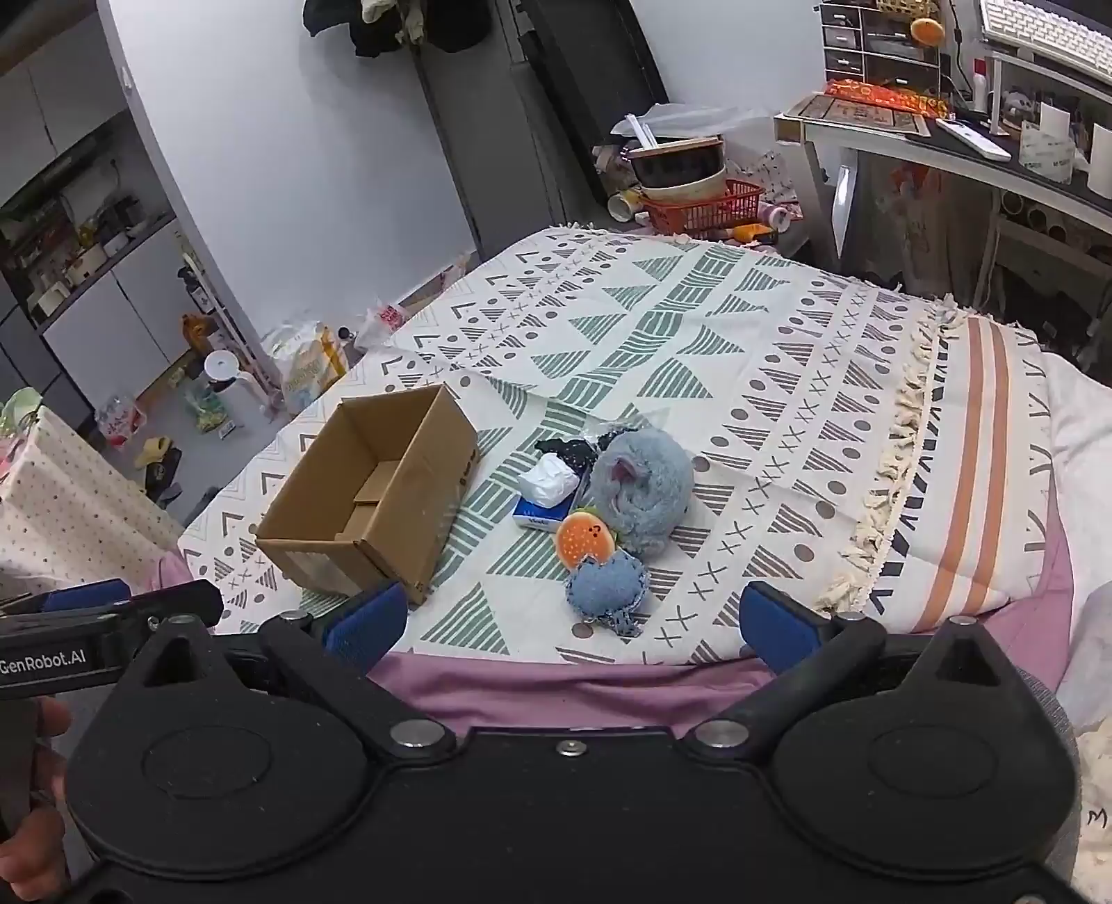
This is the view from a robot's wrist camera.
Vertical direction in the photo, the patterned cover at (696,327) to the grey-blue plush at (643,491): down.
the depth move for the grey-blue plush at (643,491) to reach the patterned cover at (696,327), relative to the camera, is farther
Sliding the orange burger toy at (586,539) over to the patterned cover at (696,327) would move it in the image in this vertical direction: up.
